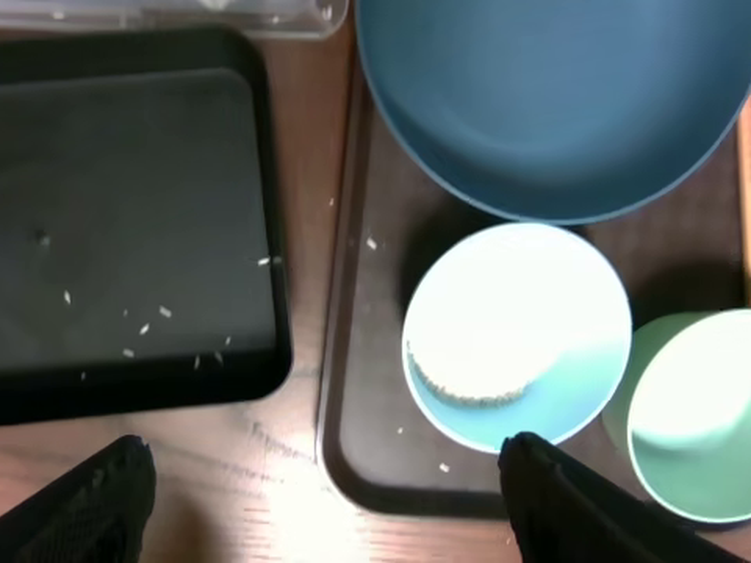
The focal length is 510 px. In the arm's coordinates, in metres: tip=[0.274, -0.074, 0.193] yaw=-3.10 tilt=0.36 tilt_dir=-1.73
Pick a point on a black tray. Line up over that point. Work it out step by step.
Black tray: pixel (49, 208)
Going straight down, the gripper lands at: (294, 303)
Offset right in the picture ≈ -0.137 m
Offset up in the picture ≈ 0.054 m
Picture right, in the arm's axes = (cos(yaw), sin(yaw)) = (cos(-3.10), sin(-3.10)) = (-0.999, -0.042)
Picture up, in the arm's axes = (-sin(yaw), cos(yaw)) = (0.042, -0.999)
Move = offset right × picture right + offset up × picture up = -0.137 × (-0.999, -0.042) + 0.054 × (0.042, -0.999) = (0.139, -0.048) m
Target = tip + move = (0.274, -0.074) + (0.139, -0.048) = (0.413, -0.122) m
Distance to move = √(0.139² + (-0.048)²) = 0.147 m
Lined up to begin with (within 0.02 m)? 0.147 ≥ 0.02, so no
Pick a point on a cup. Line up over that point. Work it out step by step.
Cup: pixel (711, 416)
Going straight down, the gripper lands at: (294, 303)
Offset right in the picture ≈ 0.258 m
Offset up in the picture ≈ -0.068 m
Picture right, in the arm's axes = (cos(yaw), sin(yaw)) = (cos(-3.10), sin(-3.10)) = (-0.999, -0.042)
Picture up, in the arm's axes = (-sin(yaw), cos(yaw)) = (0.042, -0.999)
Move = offset right × picture right + offset up × picture up = 0.258 × (-0.999, -0.042) + (-0.068) × (0.042, -0.999) = (-0.261, 0.057) m
Target = tip + move = (0.274, -0.074) + (-0.261, 0.057) = (0.013, -0.017) m
Distance to move = √((-0.261)² + 0.057²) = 0.267 m
Lined up to begin with (within 0.02 m)? 0.267 ≥ 0.02, so no
